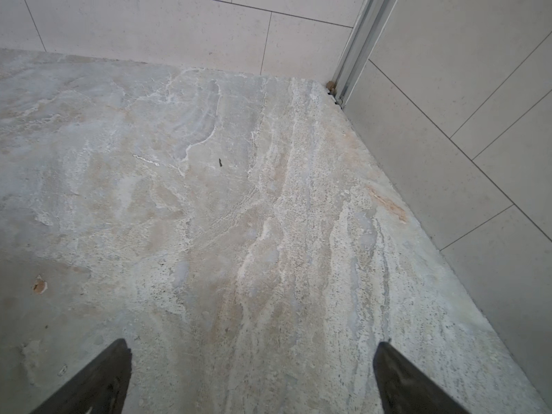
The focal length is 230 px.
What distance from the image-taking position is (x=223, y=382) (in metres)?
0.132

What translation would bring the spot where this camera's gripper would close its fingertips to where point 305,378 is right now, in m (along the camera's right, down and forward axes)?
(0.028, 0.048, 0.056)

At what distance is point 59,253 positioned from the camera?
5.84 inches

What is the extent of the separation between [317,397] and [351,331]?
0.050 meters

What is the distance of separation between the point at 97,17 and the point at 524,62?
0.481 metres

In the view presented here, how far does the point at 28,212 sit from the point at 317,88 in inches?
16.09

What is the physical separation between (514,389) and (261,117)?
0.338 m

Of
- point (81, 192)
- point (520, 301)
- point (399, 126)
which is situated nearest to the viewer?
point (81, 192)

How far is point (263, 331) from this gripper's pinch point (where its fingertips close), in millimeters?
71

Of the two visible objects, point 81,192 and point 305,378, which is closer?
point 305,378

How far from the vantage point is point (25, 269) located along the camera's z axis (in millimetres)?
137

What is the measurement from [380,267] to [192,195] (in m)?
0.182

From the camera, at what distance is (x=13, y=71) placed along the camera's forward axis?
0.246 meters

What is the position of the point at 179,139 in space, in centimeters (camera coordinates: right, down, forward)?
(-10.6, -6.8, 25.0)

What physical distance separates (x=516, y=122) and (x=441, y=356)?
0.728ft

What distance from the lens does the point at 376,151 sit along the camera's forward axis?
41.0 cm

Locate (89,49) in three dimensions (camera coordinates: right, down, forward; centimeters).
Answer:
(-26.4, -20.8, 32.0)

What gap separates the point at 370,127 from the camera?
0.420 metres

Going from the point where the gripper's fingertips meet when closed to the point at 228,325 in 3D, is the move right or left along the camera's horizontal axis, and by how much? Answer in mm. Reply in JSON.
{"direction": "left", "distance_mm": 23}

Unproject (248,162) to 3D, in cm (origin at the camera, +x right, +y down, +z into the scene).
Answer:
(-3.1, -4.4, 25.7)

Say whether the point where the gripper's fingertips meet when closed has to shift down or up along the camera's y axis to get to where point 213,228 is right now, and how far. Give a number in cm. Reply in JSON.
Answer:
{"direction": "up", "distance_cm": 3.8}

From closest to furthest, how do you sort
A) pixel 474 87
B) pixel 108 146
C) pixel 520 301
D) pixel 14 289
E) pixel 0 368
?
1. pixel 0 368
2. pixel 14 289
3. pixel 108 146
4. pixel 520 301
5. pixel 474 87

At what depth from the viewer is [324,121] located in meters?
0.351

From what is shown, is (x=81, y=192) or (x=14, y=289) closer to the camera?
(x=14, y=289)

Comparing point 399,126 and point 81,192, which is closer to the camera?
point 81,192

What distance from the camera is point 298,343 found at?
0.158 m

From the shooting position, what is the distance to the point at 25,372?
0.108m
